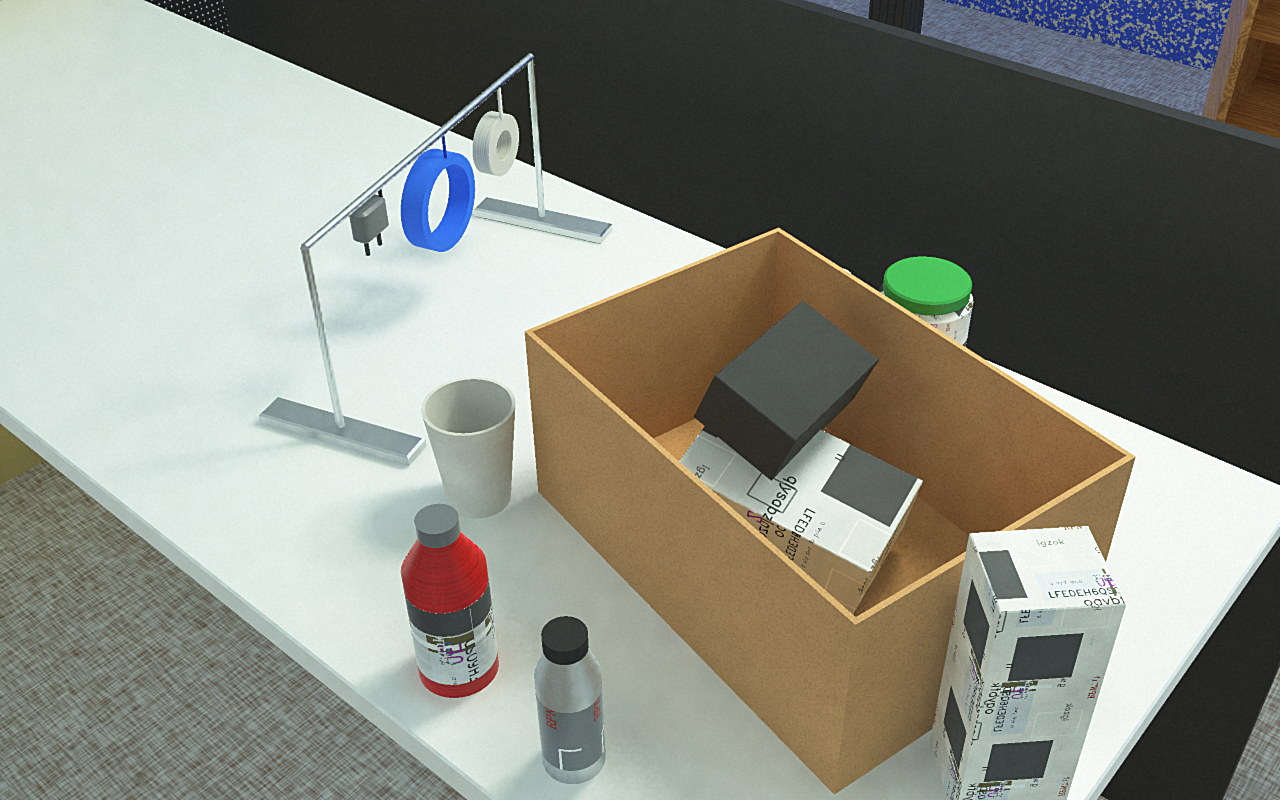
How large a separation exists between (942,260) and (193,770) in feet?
4.33

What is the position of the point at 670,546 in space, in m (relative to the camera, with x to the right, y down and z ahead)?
(0.022, 0.107, 0.970)

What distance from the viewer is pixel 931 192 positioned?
1.54 m

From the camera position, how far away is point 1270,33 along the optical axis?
7.863 feet

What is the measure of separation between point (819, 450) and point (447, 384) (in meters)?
0.31

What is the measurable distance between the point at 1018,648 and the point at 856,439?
1.351 ft

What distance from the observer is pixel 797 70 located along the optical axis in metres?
1.59

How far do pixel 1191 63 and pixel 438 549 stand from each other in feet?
11.20

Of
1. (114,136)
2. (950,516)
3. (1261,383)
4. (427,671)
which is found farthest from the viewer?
(114,136)

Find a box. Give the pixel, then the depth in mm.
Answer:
[1024,663], 787 mm

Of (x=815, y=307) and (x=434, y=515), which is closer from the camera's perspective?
(x=434, y=515)

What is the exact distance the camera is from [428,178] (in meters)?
1.25

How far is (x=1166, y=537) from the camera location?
1091 mm

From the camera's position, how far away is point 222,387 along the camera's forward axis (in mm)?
1272

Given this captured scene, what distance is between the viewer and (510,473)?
1117mm

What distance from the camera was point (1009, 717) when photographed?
818mm

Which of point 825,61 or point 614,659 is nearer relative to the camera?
point 614,659

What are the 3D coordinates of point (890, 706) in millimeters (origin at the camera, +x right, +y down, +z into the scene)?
(167, 204, 884)
